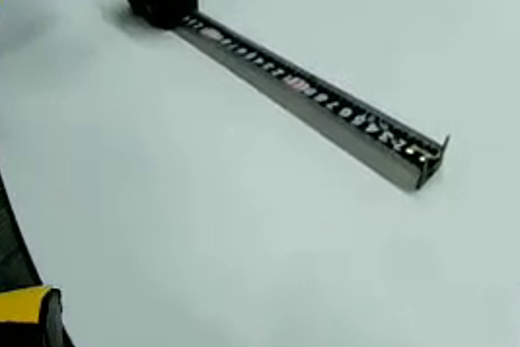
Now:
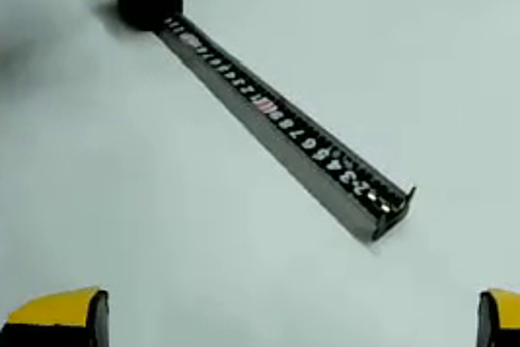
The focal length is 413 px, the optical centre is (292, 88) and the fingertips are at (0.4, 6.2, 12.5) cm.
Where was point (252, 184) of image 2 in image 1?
[297, 153]
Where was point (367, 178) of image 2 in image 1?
[403, 136]
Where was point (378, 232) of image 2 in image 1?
[421, 181]
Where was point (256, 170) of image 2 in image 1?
[294, 142]
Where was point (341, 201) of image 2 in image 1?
[382, 159]
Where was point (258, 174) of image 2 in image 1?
[301, 144]
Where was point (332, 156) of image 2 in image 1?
[368, 121]
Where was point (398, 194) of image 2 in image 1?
[433, 145]
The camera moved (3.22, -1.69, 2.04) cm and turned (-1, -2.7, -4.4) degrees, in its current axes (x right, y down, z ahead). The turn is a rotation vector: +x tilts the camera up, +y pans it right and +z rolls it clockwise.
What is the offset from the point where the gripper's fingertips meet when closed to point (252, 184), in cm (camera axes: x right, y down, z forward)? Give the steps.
Same point in image 1: (297, 153)
Lens distortion: small
Corrected for the turn = (297, 153) rotated by (1, 2.7, 4.4) degrees = (312, 147)
Shift in x = 312 − 252 = 60 px
Pixels from centre = 312 − 292 = 20 px
Depth = (focal length × move right − pixels from centre × move ahead) / shift = (413 × 3.22 − 20 × 2.04) / 60 = (1329.86 − 40.8) / 60 = 1289.06 / 60 = 21.5 cm
Right of the camera ≈ -2.2 cm
Down from the camera ≈ 5.1 cm
Offset = (right, down, depth) − fingertips = (-2.2, 5.1, 21.5) − (0.4, 6.2, 12.5) = (-2.6, -1.1, 9.0) cm
If I closed now, would that point be between the fingertips? no
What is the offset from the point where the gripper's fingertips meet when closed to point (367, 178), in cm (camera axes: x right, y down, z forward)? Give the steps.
Same point in image 1: (403, 136)
Lens distortion: small
Corrected for the turn = (403, 136) rotated by (1, 2.7, 4.4) degrees = (420, 139)
Shift in x = 420 − 367 = 53 px
Pixels from centre = 420 − 292 = 128 px
Depth = (focal length × move right − pixels from centre × move ahead) / shift = (413 × 3.22 − 128 × 2.04) / 53 = (1329.86 − 261.12) / 53 = 1068.74 / 53 = 20.2 cm
Right of the camera = (x − centre x) × depth / focal length = (367 − 292) × 20.2 / 413 = 3.7 cm
Down from the camera = (y − centre y) × depth / focal length = (178 − 88) × 20.2 / 413 = 4.4 cm
Offset = (right, down, depth) − fingertips = (3.7, 4.4, 20.2) − (0.4, 6.2, 12.5) = (3.3, -1.8, 7.7) cm
If I closed now, would that point be between the fingertips? no
